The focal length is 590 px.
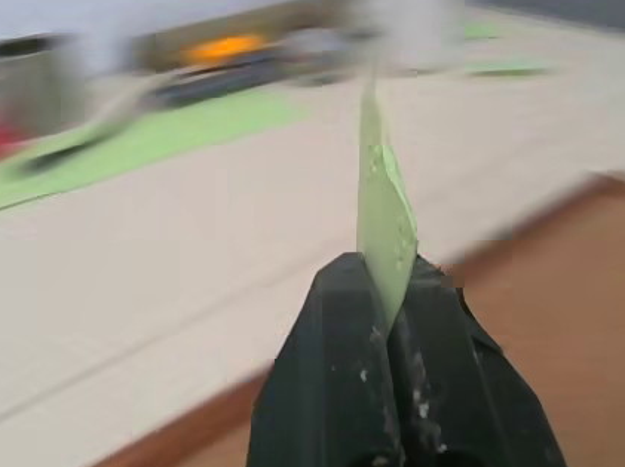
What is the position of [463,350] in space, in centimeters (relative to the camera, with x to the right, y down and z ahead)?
(1.7, 1.3, 6.6)

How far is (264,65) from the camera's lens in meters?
0.575

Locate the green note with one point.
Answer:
(383, 203)

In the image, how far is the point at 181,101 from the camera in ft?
1.729

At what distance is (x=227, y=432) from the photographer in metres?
0.227

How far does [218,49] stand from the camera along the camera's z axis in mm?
586

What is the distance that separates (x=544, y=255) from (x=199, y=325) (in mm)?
177

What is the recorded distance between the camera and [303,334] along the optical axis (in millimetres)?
70

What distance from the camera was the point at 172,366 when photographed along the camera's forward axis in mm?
257

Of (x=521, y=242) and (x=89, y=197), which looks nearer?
(x=521, y=242)

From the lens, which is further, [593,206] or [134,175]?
[134,175]

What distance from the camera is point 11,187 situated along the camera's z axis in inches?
16.19

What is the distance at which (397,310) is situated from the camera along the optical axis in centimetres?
7.2

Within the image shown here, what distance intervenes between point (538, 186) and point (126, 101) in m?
0.372

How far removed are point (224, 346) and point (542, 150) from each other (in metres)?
0.276

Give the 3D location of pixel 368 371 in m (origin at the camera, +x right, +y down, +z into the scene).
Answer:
(0.006, 0.015, 0.063)

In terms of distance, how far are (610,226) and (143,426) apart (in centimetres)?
26.0

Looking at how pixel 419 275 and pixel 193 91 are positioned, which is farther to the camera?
pixel 193 91
